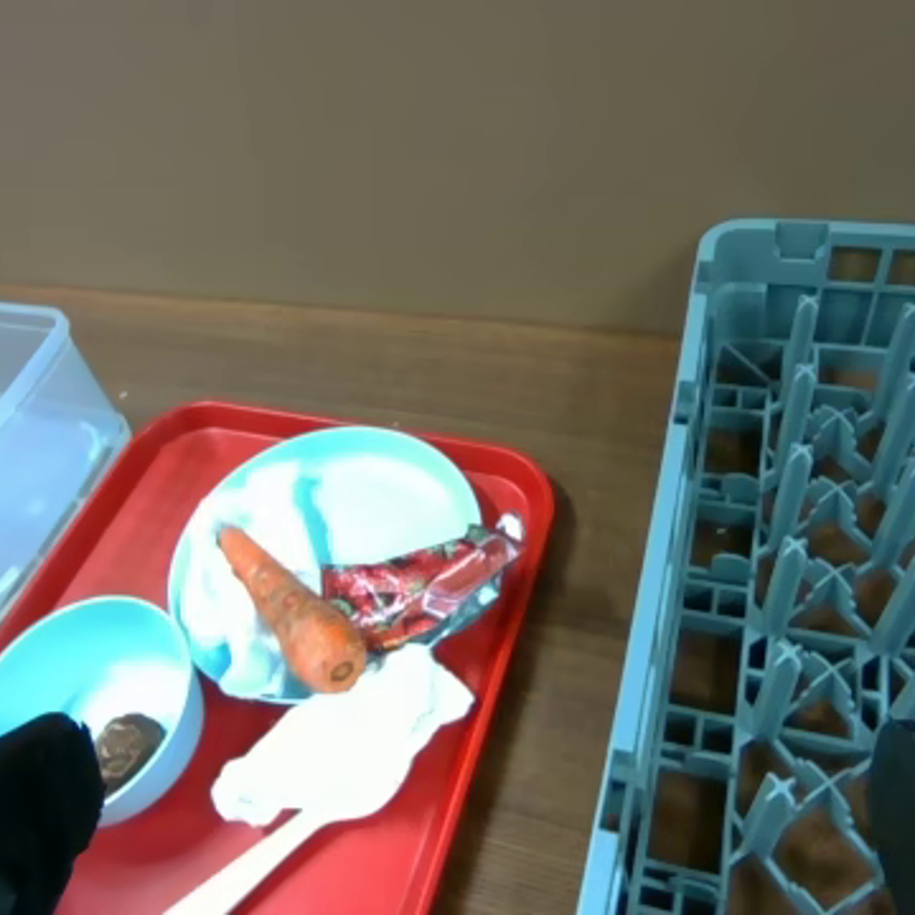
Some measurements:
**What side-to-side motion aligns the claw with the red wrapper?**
Left by 0.037 meters

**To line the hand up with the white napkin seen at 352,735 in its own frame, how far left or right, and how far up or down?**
Left by 0.061 meters and down by 0.211 meters

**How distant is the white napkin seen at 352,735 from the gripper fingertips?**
0.316 meters

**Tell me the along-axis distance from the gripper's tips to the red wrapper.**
0.289 meters

